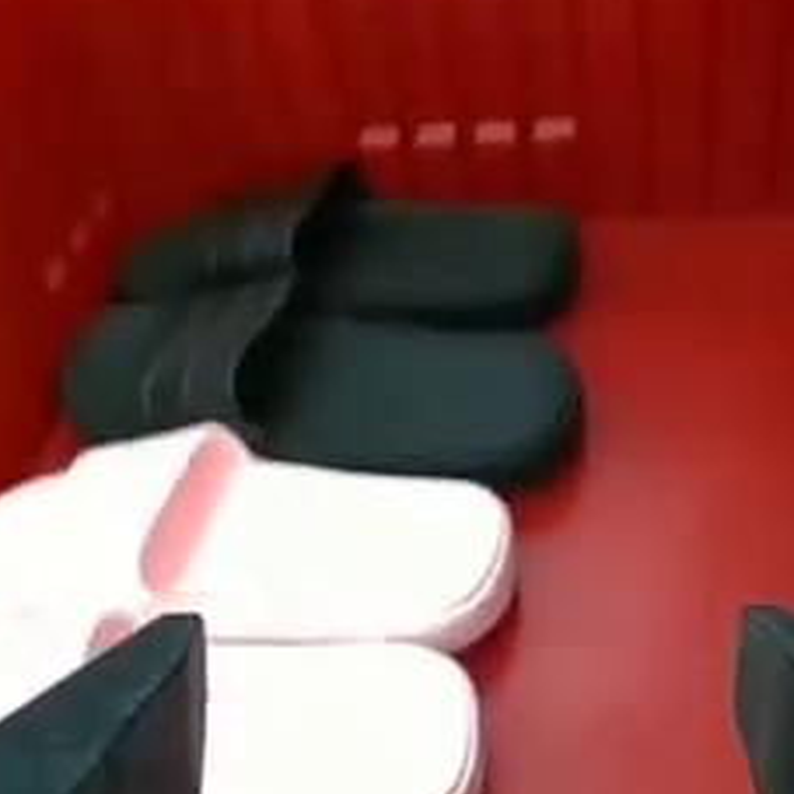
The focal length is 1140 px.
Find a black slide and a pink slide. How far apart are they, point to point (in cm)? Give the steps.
Black slide: pixel (400, 260), depth ≈ 59.4 cm
Pink slide: pixel (183, 526), depth ≈ 46.6 cm
Difference in the image plane ≈ 16.0 cm
Depth difference = 59.4 - 46.6 = 12.8 cm
Total distance = √(difference in the image plane² + depth difference²) = √(16.0² + 12.8²) = 20.5 cm
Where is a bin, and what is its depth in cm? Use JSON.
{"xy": [673, 29], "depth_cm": 54.7}
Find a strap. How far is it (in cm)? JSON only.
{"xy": [190, 386], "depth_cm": 51.2}
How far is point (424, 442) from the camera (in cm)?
49.8
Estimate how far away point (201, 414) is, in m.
0.506
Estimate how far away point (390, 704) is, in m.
0.404
